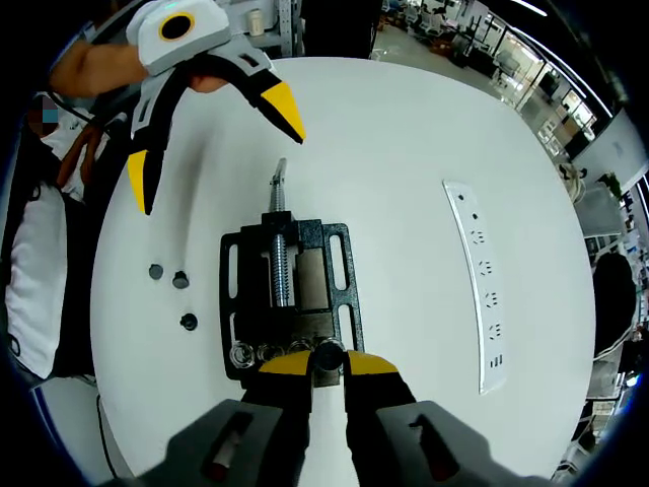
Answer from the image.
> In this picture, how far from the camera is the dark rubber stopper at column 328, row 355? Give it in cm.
~11.8 cm
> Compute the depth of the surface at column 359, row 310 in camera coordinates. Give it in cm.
~19.8 cm
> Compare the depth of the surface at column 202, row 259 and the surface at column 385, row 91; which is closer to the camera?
the surface at column 202, row 259
